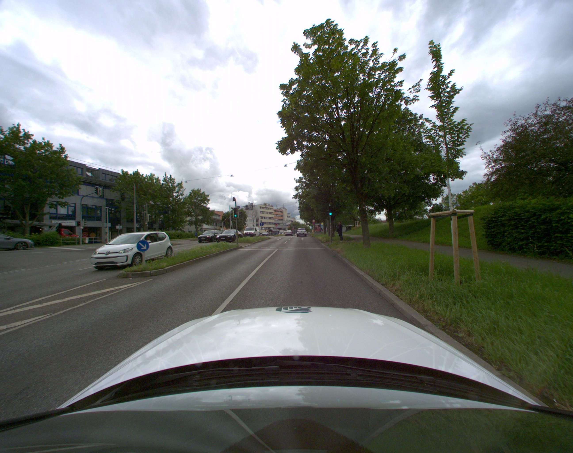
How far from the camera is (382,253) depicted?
8752 mm

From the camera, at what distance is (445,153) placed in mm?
4563

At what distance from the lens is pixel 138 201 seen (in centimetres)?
4016

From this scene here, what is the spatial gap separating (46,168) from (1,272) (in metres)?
31.2

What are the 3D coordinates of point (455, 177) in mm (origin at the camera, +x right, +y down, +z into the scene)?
(13945, -4015, 18084)

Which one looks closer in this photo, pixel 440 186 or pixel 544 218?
pixel 544 218

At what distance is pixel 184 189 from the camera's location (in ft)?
164

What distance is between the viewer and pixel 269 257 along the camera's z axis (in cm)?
1064

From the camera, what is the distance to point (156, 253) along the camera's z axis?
10238 mm

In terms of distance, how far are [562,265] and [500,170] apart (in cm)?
481

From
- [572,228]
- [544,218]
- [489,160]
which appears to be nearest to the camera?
[572,228]

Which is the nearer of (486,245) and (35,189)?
(486,245)

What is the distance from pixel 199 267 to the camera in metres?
8.28

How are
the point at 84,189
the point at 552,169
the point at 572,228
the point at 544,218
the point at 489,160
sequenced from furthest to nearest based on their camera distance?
the point at 84,189 → the point at 489,160 → the point at 552,169 → the point at 544,218 → the point at 572,228

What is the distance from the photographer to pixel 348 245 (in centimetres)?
1394

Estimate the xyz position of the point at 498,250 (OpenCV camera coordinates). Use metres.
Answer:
(8.42, 1.00, 8.67)

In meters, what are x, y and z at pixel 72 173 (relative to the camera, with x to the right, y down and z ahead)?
(-30.80, -7.13, 30.24)

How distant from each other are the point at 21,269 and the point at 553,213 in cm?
2097

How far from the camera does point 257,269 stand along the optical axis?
7678mm

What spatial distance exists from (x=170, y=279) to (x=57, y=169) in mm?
38162

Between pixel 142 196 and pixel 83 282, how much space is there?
42.2m

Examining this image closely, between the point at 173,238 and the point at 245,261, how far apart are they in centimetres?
508
